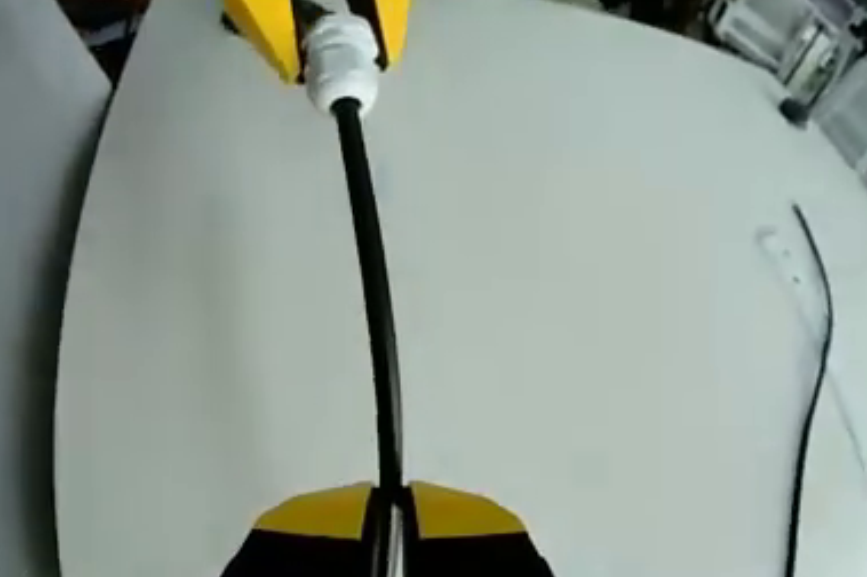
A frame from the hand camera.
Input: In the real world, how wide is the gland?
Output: 19mm.
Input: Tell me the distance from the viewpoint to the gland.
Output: 117mm.
